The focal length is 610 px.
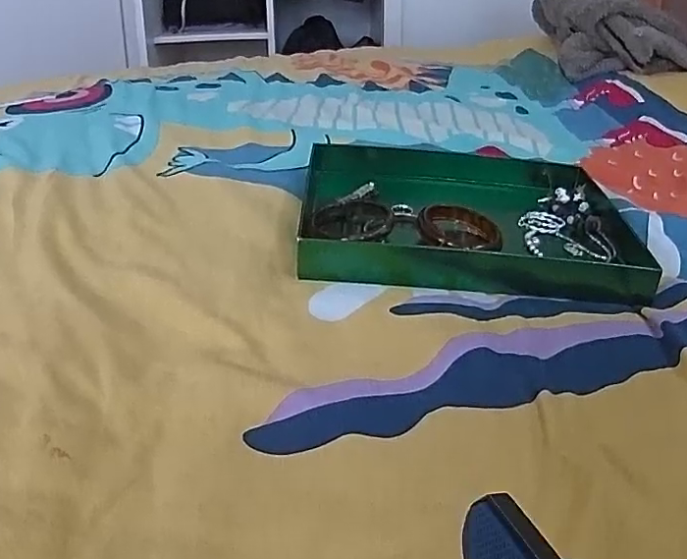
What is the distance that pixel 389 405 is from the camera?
344 millimetres

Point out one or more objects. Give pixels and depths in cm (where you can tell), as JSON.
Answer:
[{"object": "yellow dinosaur bedspread", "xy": [96, 394], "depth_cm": 33.4}, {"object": "amber bangle", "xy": [461, 227]}, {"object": "green tray", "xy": [449, 281], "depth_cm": 45.3}, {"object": "dark bangle", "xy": [353, 222]}]

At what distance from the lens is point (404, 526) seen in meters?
0.273

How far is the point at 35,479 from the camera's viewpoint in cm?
27.0

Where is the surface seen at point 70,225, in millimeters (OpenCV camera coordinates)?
(-243, -51, 503)

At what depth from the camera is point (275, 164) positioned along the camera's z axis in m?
0.651

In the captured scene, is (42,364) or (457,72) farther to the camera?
(457,72)

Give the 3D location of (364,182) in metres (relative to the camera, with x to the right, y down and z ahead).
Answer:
(0.023, -0.099, 0.617)

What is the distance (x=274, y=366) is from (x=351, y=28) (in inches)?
69.29

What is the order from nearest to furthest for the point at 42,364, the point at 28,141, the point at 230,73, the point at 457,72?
the point at 42,364, the point at 28,141, the point at 230,73, the point at 457,72

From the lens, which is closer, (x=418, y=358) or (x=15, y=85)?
(x=418, y=358)

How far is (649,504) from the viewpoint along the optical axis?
11.08 inches

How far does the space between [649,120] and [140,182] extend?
0.684m

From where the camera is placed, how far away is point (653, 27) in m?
0.889

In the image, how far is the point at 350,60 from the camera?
1203mm

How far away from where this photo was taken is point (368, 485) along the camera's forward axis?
29.4 centimetres

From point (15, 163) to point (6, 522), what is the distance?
52.4 cm

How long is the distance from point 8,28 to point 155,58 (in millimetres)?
906
